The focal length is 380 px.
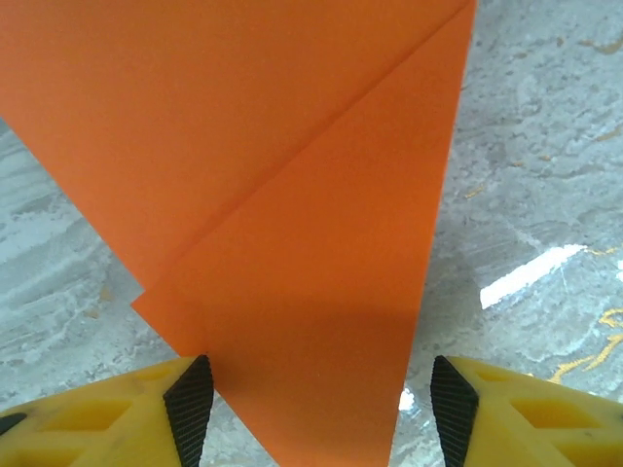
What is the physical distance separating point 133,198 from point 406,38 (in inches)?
3.31

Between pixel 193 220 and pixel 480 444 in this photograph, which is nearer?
pixel 480 444

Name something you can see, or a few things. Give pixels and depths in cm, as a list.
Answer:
- folded orange paper (292, 195): 10.2 cm
- tabletop (545, 195): 9.8 cm

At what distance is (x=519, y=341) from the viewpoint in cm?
10.4

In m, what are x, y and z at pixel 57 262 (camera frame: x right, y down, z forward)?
(-0.077, 0.008, 0.112)

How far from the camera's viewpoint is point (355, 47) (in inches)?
3.73

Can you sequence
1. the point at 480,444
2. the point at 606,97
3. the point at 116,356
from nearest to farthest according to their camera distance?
the point at 480,444 → the point at 606,97 → the point at 116,356

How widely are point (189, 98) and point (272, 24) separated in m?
0.03

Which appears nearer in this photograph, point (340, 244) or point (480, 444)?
point (480, 444)

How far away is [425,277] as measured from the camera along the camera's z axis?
0.340 feet

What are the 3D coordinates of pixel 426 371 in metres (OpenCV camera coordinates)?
(0.031, 0.039, 0.107)

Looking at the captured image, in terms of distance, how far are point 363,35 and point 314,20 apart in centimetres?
1.3

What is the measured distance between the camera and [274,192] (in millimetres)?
102

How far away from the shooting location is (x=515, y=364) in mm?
105

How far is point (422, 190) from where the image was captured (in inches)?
3.92

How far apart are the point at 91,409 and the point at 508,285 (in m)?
0.10

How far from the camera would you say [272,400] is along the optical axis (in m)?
0.11

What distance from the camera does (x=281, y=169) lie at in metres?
0.10
